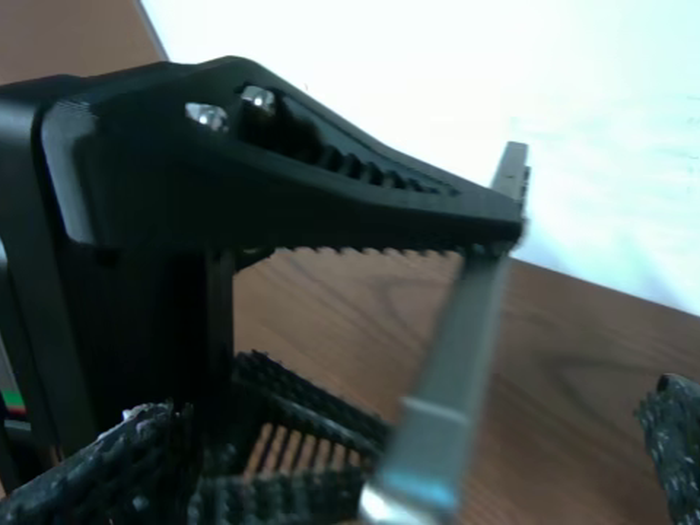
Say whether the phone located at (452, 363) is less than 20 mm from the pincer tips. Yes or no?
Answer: No
